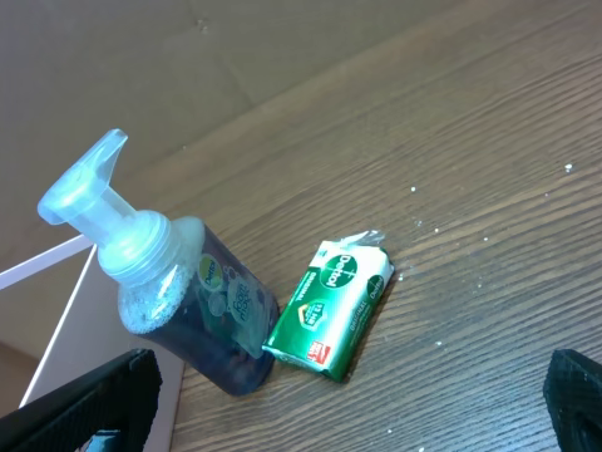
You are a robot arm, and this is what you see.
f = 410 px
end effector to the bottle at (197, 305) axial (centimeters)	11
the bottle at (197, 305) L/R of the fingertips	left
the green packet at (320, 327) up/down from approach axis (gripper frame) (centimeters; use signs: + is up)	-9
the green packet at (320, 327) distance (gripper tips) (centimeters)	16
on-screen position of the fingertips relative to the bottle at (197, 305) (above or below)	below
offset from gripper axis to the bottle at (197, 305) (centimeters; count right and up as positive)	[-8, -6]
